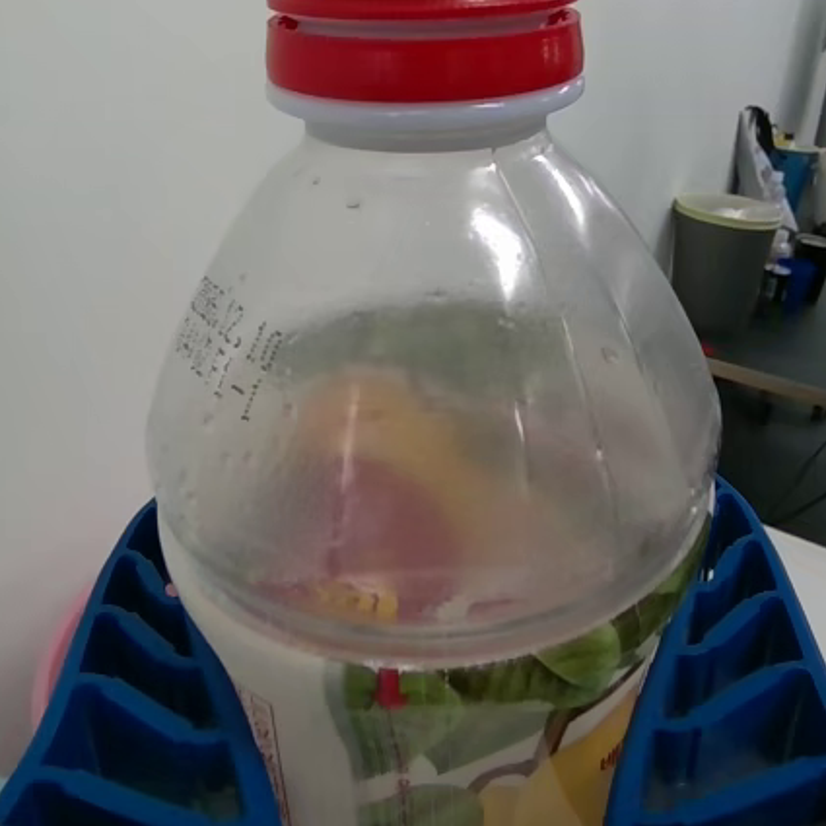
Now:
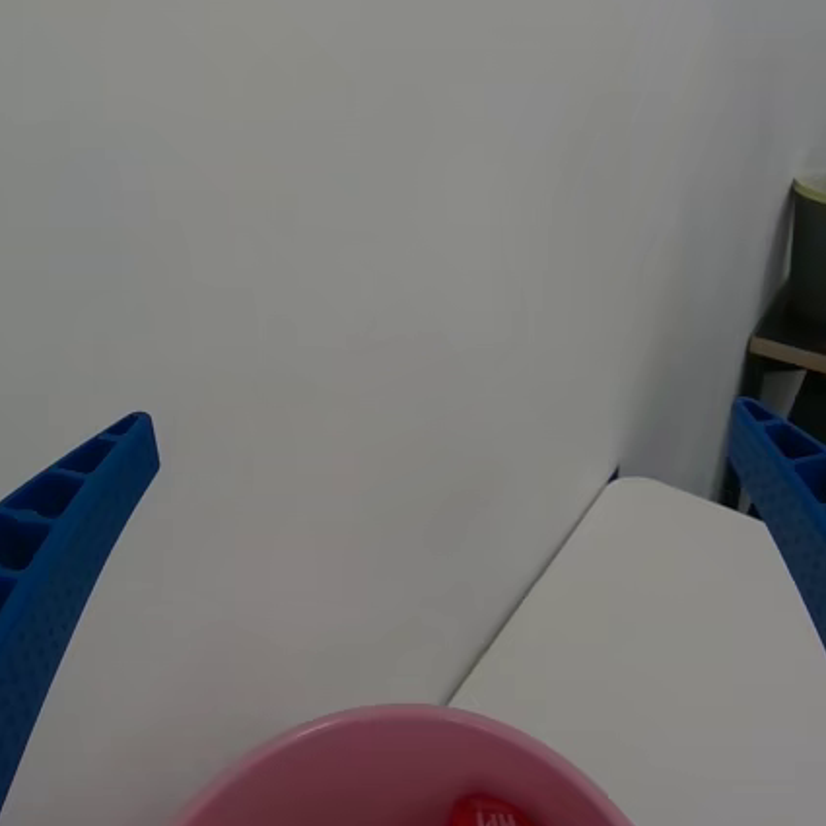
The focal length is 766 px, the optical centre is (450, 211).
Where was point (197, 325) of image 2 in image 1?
[154, 234]
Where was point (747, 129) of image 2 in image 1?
[621, 147]
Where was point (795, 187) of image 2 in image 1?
[676, 206]
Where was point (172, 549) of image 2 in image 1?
[127, 396]
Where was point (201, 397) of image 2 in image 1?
[153, 288]
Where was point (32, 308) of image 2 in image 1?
[50, 203]
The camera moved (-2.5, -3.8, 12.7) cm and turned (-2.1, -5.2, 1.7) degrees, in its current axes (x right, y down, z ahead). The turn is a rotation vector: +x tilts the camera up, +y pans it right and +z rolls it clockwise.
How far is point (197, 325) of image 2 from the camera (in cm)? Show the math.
Same point in image 1: (154, 234)
Lens distortion: small
Corrected for the turn = (154, 234) rotated by (2.1, 5.2, -1.7) degrees = (232, 213)
Disparity in y = 213 - 325 = -112 px
Pixels from centre = 213 - 211 = 2 px
Depth = (focal length * move down - pixels from centre * move ahead) / disparity = (766 * (-3.8) - 2 * 12.7) / (-112) = (-2910.8 - 25.4) / (-112) = -2936.2 / (-112) = 26.2 cm
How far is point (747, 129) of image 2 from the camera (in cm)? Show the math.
Same point in image 1: (621, 147)
Lens distortion: small
Corrected for the turn = (621, 147) rotated by (2.1, 5.2, -1.7) degrees = (694, 110)
Disparity in x = 694 - 747 = -53 px
Pixels from centre = 694 - 450 = 244 px
Depth = (focal length * move right - pixels from centre * move ahead) / disparity = (766 * (-2.5) - 244 * 12.7) / (-53) = (-1915 - 3098.8) / (-53) = -5013.8 / (-53) = 94.6 cm
